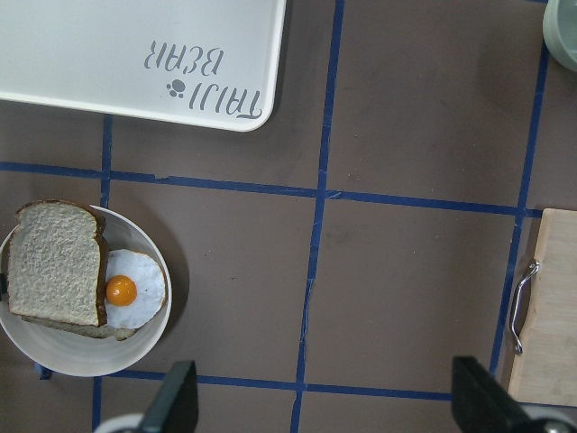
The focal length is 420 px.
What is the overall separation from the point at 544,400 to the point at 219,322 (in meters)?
0.408

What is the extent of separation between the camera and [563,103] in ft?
1.562

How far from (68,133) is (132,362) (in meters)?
0.264

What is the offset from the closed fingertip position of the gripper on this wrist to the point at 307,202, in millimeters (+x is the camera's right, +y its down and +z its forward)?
(8, -74, 323)

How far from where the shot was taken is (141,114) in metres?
0.457

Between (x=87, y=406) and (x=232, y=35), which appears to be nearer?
(x=232, y=35)

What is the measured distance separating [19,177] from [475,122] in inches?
20.49

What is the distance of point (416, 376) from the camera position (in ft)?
1.691

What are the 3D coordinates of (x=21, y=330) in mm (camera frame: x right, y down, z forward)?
(-307, 130, 476)

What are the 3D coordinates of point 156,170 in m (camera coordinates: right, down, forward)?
(-0.151, -0.051, 0.473)

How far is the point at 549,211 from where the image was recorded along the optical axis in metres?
0.483

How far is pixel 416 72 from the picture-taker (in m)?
0.467

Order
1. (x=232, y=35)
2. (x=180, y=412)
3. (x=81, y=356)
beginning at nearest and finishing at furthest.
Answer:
1. (x=180, y=412)
2. (x=232, y=35)
3. (x=81, y=356)

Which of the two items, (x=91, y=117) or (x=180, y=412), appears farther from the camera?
(x=91, y=117)

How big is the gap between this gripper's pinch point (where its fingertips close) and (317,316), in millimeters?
347

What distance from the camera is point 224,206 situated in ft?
1.576

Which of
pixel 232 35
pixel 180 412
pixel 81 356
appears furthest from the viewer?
pixel 81 356

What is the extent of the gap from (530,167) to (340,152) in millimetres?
222

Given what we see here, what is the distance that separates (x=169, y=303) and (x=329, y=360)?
0.202 meters

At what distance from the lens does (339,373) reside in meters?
0.512

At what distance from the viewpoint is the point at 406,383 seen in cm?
51.6

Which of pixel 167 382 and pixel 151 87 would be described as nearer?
pixel 167 382

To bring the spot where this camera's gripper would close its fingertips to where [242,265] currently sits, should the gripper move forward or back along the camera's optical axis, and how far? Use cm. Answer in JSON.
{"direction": "forward", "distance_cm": 33.0}

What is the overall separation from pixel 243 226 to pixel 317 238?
0.087 meters

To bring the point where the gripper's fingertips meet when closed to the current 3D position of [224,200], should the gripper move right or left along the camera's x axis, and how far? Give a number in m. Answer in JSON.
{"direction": "left", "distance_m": 0.087}

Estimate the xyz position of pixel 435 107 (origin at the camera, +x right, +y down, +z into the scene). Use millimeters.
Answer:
(164, -123, 473)

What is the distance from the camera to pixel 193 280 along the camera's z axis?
490 mm
